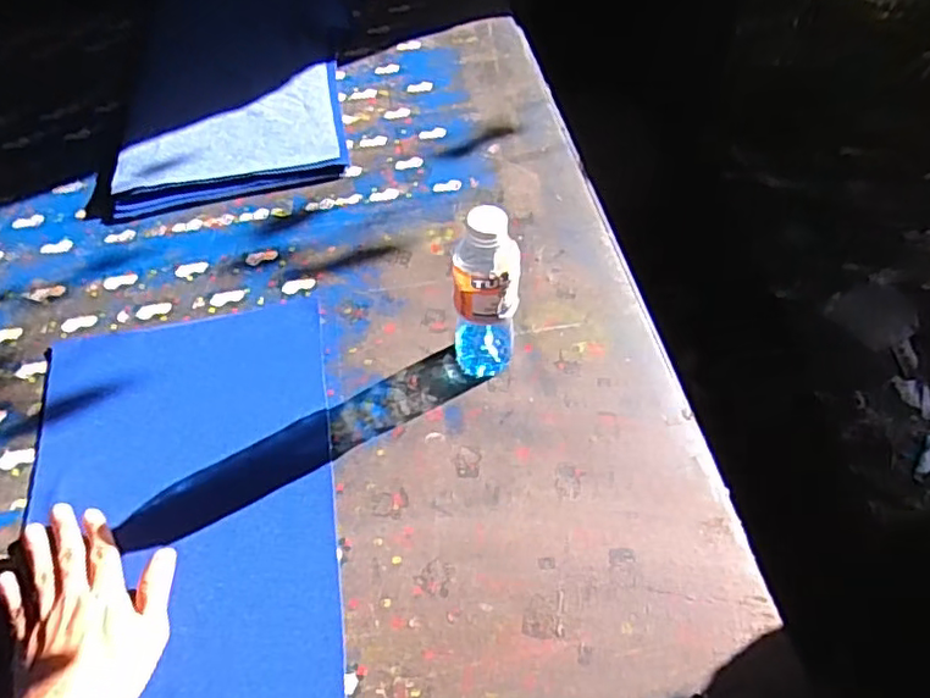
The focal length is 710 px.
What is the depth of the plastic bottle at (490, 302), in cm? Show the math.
Edge pixels: (485, 204), (485, 378)
Actual size: about 15.4 cm
Apparent size = 378 - 204 = 174 px
Depth = focal length * actual size / apparent size = 710 * 15.4 / 174 = 62.8 cm
